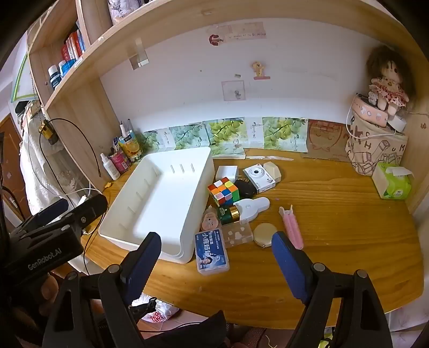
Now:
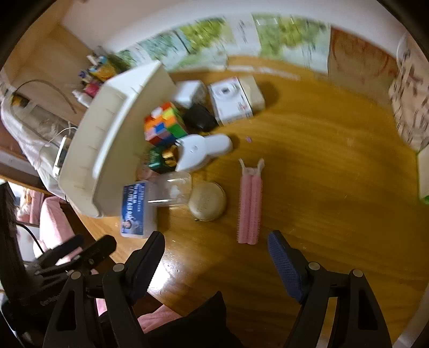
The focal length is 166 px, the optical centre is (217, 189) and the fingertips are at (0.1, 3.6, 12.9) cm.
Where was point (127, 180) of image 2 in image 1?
[195, 230]
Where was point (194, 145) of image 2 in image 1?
[247, 204]
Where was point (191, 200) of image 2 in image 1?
[256, 236]
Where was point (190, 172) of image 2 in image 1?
[248, 221]
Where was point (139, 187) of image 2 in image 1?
[213, 233]
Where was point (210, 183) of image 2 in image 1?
[265, 224]
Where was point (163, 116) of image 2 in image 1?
[226, 186]
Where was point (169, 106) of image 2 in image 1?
[227, 179]
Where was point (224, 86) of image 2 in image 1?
[253, 168]
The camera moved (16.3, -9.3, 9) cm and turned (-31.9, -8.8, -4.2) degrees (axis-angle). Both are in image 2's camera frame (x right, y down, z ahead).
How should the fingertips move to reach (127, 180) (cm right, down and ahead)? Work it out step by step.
Same point in image 1: (195, 230)
Lens distortion: too large to triangulate
Estimated depth ~ 25.5 cm
Right of the camera ~ -15.4 cm
Down from the camera ~ -1.6 cm
From the fingertips = (right, down, depth) - fingertips = (-15.4, -1.6, 25.5) - (0.1, 3.6, 12.9) = (-15.5, -5.2, 12.6) cm
Between the fingers? no
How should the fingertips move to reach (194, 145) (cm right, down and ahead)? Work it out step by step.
Same point in image 1: (247, 204)
Lens distortion: small
Corrected for the turn = (247, 204) rotated by (31.9, 8.8, 4.2) degrees = (282, 107)
Disparity in x = 282 - 194 = 88 px
Pixels from centre = 282 - 217 = 65 px
Depth = (focal length * move right - pixels from centre * move ahead) / disparity = (166 * 16.3 - 65 * 9) / 88 = (2705.8 - 585) / 88 = 2120.8 / 88 = 24.1 cm
Right of the camera = (x - centre x) * depth / focal length = (194 - 217) * 24.1 / 166 = -3.3 cm
Down from the camera = (y - centre y) * depth / focal length = (145 - 189) * 24.1 / 166 = -6.4 cm
From the fingertips = (right, down, depth) - fingertips = (-3.3, -6.4, 24.1) - (0.1, 3.6, 12.9) = (-3.4, -10.0, 11.2) cm
Between the fingers? no
